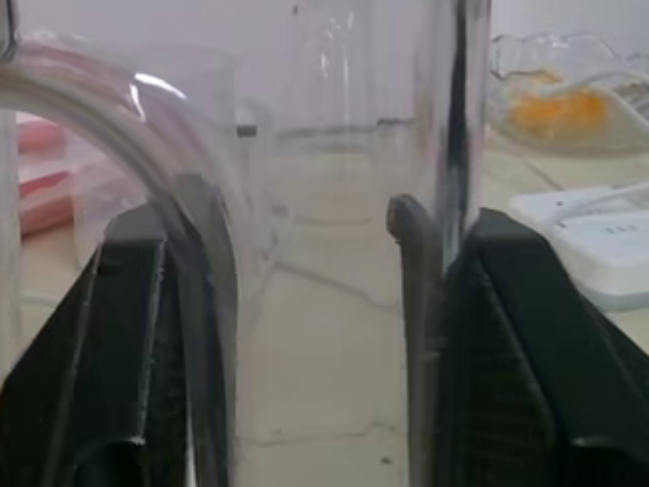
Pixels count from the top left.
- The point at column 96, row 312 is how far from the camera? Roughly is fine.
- around 68 mm
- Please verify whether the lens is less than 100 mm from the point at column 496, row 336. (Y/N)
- Y
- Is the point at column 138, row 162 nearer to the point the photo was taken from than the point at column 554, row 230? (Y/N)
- Y
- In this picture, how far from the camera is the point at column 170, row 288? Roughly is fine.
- around 74 mm
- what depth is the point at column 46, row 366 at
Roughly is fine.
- around 64 mm
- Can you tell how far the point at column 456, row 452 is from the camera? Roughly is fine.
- around 85 mm
